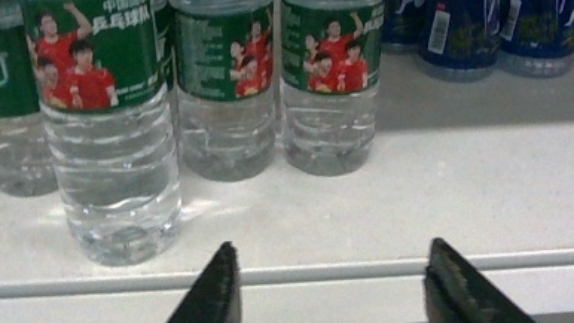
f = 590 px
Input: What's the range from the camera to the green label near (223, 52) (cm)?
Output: 33.6
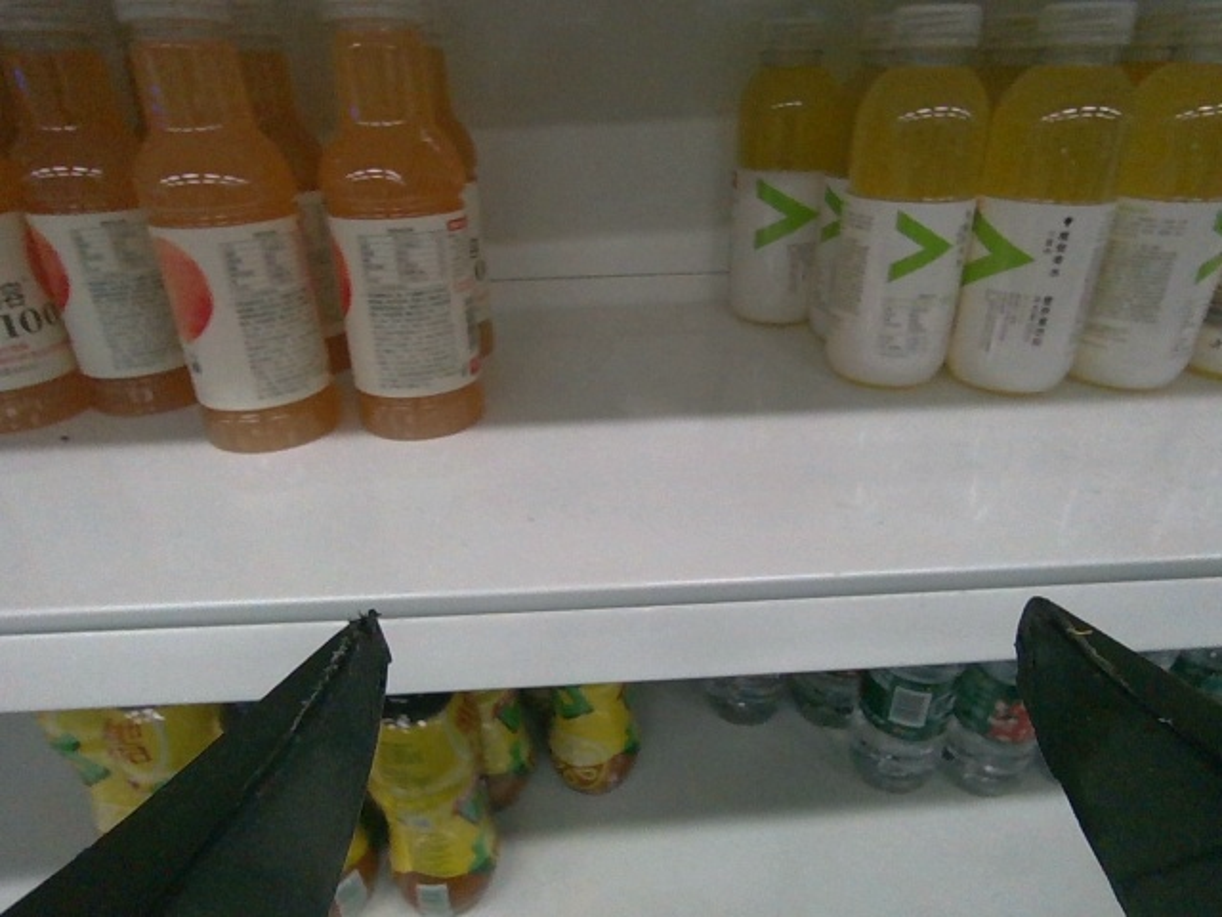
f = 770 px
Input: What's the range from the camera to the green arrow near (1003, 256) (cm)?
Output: 37.6
